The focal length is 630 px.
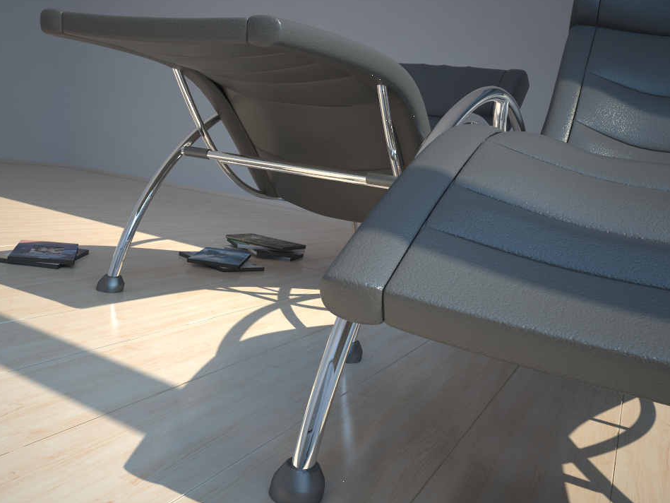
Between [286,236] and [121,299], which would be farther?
[286,236]

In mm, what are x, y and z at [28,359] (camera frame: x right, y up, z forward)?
(-588, -208, 1200)

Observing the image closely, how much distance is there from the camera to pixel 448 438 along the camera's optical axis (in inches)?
43.6

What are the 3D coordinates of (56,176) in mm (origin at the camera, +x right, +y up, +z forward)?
(-2308, 618, 5200)

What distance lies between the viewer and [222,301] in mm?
1852

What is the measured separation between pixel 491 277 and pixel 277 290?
1541 millimetres

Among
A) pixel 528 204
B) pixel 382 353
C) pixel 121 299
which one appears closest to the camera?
pixel 528 204

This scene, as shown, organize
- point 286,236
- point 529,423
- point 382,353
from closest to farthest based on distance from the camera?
1. point 529,423
2. point 382,353
3. point 286,236

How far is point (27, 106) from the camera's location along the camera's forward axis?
5988 millimetres

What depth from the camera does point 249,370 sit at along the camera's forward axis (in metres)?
1.31

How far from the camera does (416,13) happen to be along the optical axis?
184 inches

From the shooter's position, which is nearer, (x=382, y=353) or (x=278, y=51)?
(x=278, y=51)

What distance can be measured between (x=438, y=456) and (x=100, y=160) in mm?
5885

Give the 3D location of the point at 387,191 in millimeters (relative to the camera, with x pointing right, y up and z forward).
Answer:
(65, 74, 775)

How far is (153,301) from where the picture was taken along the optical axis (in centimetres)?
175

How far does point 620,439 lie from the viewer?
1.21 m

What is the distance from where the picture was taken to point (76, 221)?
298cm

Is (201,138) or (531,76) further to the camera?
(201,138)

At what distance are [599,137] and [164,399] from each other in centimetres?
132

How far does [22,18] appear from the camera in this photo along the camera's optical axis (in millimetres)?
5775

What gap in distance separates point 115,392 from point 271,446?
1.04 feet

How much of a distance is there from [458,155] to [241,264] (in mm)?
1611

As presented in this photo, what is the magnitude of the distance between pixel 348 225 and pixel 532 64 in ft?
5.57
